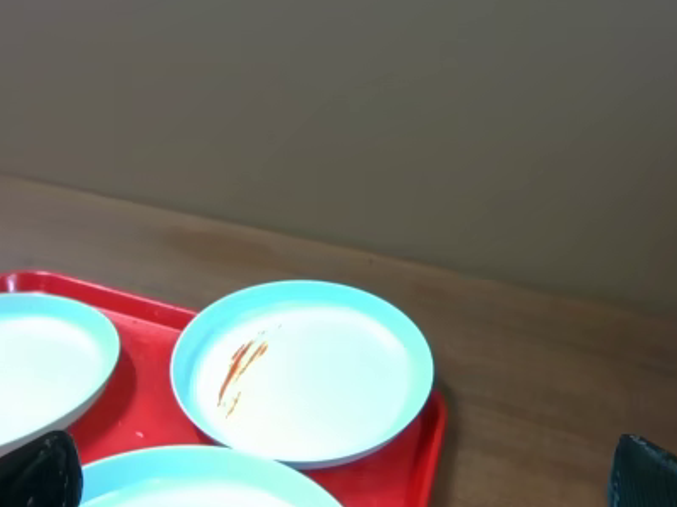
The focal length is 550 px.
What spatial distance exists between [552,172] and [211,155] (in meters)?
0.391

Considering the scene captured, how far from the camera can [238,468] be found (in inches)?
12.12

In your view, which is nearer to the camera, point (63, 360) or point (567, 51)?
point (63, 360)

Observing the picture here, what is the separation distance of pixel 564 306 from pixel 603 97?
0.691 feet

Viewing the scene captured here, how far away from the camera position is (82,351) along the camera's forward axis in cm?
41.3

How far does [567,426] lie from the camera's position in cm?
39.4

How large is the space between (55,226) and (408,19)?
0.451 meters

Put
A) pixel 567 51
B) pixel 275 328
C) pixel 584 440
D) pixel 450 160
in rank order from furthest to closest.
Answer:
pixel 450 160 > pixel 567 51 > pixel 275 328 > pixel 584 440

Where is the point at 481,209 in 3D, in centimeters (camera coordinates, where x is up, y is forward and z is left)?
(4.8, 59.8, -15.5)

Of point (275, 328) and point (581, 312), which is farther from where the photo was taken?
point (581, 312)

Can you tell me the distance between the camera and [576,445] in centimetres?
37.8

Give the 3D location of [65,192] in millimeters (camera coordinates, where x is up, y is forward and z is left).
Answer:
(82, 739, 366)

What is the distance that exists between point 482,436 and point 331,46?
41.2 cm

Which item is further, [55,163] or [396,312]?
[55,163]

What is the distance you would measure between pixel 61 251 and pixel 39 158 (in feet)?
0.807

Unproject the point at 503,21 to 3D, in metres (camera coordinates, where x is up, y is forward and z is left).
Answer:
(0.222, 0.523, -0.157)

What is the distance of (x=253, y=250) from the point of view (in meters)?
0.623

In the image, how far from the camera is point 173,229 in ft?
2.161

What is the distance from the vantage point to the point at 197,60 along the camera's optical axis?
2.061 ft

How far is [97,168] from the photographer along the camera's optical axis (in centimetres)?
72.7

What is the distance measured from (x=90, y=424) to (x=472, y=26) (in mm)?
474

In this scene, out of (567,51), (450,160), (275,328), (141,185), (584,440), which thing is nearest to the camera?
(584,440)

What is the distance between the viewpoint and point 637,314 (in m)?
0.566
